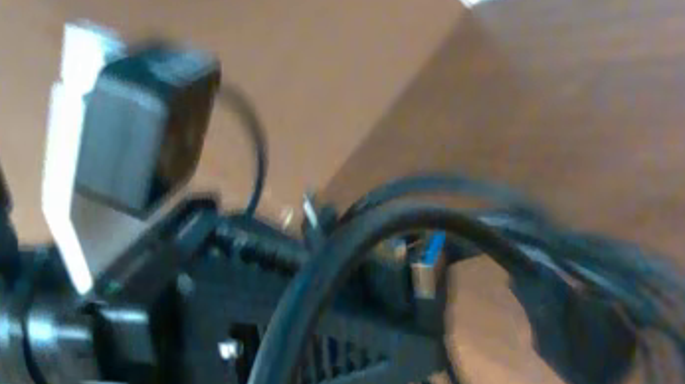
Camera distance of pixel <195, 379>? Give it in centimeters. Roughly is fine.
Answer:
19 cm
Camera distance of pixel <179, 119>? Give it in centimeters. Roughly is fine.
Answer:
18 cm
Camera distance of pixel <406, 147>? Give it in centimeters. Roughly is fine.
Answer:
82 cm
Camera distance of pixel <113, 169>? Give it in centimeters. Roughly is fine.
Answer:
17 cm
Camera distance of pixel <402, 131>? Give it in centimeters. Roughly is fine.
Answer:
87 cm
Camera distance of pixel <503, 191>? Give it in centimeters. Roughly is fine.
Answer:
59 cm
